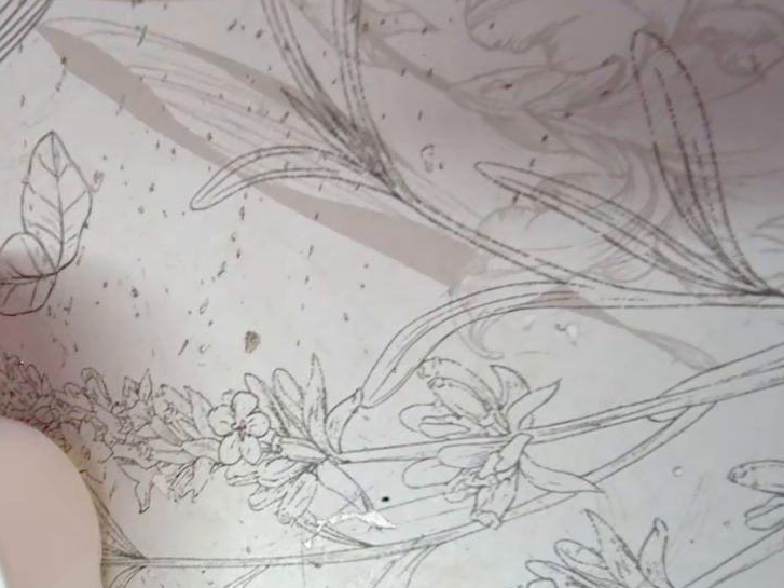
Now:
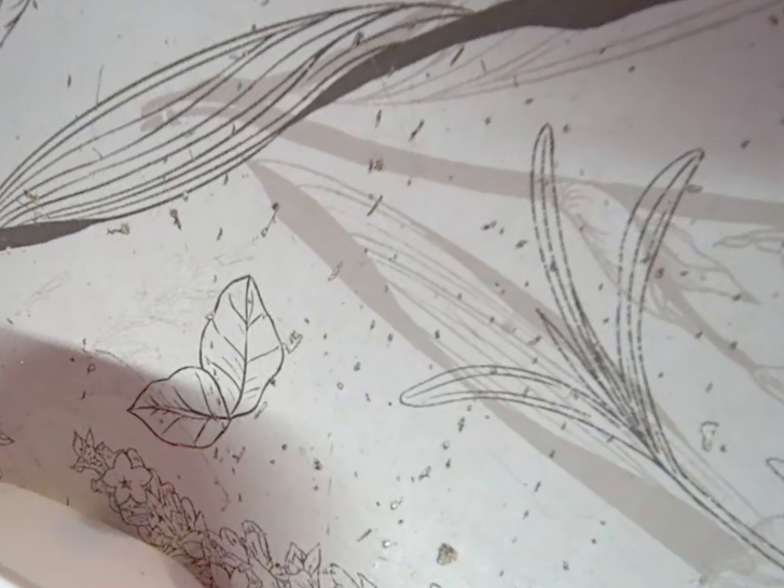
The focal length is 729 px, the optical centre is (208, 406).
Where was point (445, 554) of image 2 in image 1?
[251, 341]
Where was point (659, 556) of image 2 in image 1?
[414, 281]
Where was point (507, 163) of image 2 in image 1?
out of view
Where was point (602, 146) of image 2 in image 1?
out of view
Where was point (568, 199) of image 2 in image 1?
out of view
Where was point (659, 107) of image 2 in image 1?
out of view
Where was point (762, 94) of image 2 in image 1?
out of view
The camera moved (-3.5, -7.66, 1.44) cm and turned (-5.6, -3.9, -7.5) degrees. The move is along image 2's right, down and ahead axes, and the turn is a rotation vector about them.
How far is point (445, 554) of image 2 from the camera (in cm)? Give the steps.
Same point in image 1: (251, 341)
Lens distortion: small, but non-square pixels can throw off triangulation
Depth ≈ 20.6 cm
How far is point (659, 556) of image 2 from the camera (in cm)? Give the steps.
Same point in image 1: (414, 281)
Lens distortion: small, but non-square pixels can throw off triangulation
Depth ≈ 17.7 cm
